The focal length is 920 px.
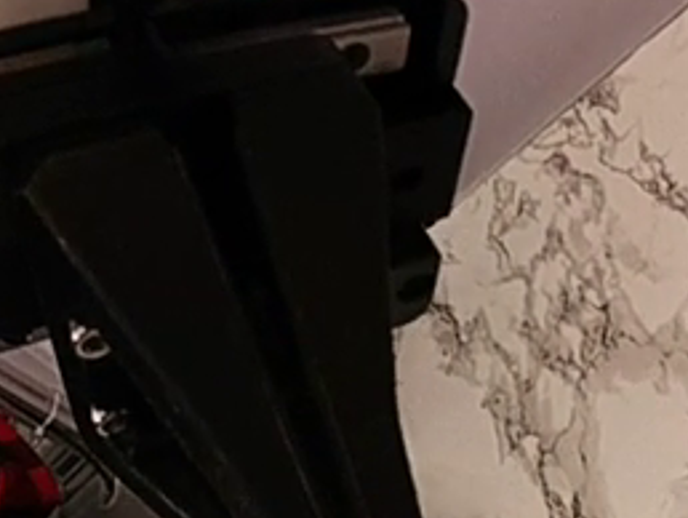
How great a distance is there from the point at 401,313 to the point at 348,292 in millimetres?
60

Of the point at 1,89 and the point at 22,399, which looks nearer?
the point at 1,89

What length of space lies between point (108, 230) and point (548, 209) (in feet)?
1.579

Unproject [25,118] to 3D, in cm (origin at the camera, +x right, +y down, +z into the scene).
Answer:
(-4.2, -1.8, 11.6)

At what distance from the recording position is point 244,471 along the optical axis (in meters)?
0.103

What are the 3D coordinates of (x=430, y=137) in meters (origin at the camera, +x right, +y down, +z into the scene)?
(0.015, -0.021, 0.159)

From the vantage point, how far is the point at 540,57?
667 millimetres

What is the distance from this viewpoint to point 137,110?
0.118 metres

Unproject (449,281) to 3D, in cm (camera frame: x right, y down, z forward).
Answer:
(6.9, 1.5, 59.7)

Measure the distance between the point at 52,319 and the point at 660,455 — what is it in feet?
1.095

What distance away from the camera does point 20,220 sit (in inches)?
4.66

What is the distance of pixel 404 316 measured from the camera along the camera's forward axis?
0.172 m

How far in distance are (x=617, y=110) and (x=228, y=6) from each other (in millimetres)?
476

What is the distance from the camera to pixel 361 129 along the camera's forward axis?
122mm

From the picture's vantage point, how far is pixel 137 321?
0.350ft

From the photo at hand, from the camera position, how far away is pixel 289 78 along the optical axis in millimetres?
122

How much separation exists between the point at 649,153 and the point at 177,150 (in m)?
0.456

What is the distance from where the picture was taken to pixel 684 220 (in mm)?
469

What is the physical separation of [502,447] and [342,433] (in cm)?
38.7
